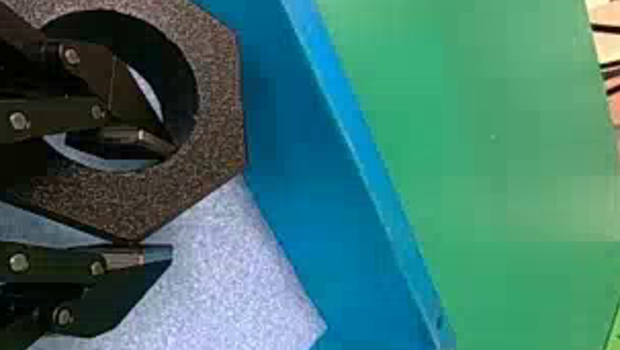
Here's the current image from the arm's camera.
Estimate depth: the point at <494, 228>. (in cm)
The point at <494, 228> is at a depth of 47.6 centimetres.
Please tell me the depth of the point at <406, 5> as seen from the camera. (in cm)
The point at <406, 5> sits 39.4 centimetres from the camera.
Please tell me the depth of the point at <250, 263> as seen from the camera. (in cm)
The estimated depth of the point at <250, 263> from the camera is 26.4 centimetres.
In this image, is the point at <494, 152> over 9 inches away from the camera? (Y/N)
Y
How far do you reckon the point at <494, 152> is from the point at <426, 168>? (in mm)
A straight line from the point at <494, 152> to the point at <426, 168> would be 130 millimetres long.
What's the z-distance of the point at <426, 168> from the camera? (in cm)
The range from the camera to the point at <426, 168> is 40.2 centimetres.
